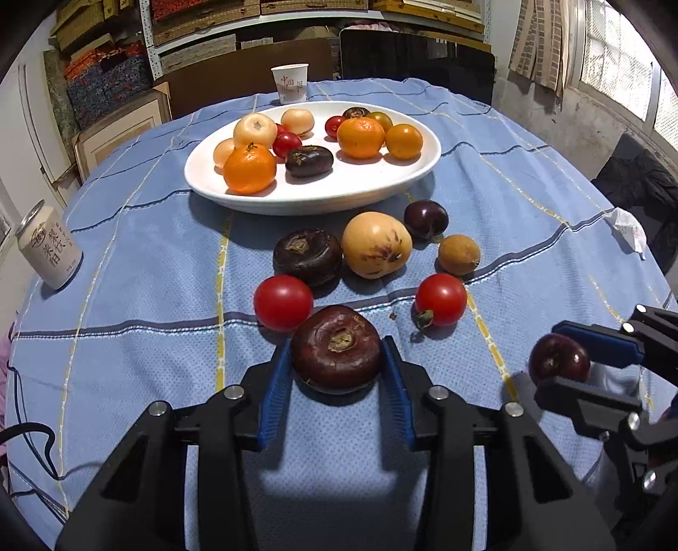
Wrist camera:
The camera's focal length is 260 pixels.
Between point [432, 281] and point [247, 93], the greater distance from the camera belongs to point [247, 93].
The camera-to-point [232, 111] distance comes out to 43.6 cm.
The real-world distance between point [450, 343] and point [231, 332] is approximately 12.6 cm.
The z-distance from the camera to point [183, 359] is 13.0 cm.
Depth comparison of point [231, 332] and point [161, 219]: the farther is point [161, 219].
